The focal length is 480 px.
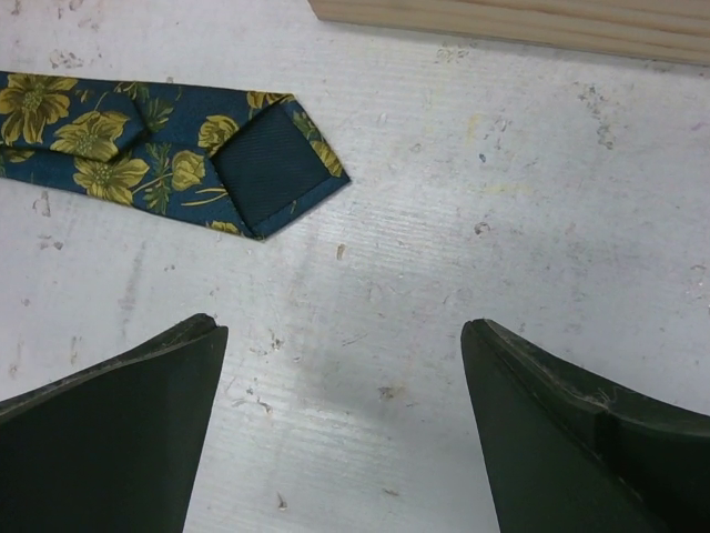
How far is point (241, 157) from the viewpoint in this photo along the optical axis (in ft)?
0.74

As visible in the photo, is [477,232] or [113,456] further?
[477,232]

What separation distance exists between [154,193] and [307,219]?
0.08 m

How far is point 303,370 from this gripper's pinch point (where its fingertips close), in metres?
0.08

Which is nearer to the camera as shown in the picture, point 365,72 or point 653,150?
point 653,150

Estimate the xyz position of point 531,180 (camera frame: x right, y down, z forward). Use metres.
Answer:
(0.076, -0.037, 0.207)

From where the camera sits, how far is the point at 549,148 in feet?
0.68

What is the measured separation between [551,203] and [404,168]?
0.213 feet

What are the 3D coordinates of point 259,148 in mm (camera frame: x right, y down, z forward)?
(-45, -55, 225)

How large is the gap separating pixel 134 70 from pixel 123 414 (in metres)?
0.22

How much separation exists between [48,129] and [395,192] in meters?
0.18

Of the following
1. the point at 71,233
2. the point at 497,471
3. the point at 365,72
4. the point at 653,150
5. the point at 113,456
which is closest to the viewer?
the point at 113,456

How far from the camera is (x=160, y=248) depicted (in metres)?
0.24

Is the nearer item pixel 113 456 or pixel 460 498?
pixel 113 456

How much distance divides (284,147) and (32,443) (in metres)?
0.18

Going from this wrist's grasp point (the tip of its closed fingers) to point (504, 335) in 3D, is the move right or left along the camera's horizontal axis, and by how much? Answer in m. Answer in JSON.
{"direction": "right", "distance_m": 0.042}

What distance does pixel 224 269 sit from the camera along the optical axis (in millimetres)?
230

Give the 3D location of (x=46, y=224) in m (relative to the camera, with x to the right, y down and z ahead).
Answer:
(-0.163, -0.022, 0.250)

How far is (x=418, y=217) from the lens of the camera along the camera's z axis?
0.21 meters

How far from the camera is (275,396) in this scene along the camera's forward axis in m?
0.22

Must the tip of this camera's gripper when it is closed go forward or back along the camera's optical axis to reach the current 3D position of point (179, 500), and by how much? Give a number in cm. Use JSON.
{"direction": "back", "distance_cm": 3.5}

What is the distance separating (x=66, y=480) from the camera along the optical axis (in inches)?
2.67

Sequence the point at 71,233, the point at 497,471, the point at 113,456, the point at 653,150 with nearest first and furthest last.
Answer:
1. the point at 113,456
2. the point at 497,471
3. the point at 653,150
4. the point at 71,233

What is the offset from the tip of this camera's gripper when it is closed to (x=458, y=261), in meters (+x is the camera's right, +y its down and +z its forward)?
(0.049, -0.020, 0.060)

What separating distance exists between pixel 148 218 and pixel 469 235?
0.16 meters

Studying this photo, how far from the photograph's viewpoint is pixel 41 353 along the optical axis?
0.803ft

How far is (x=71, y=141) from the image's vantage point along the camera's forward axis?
234mm
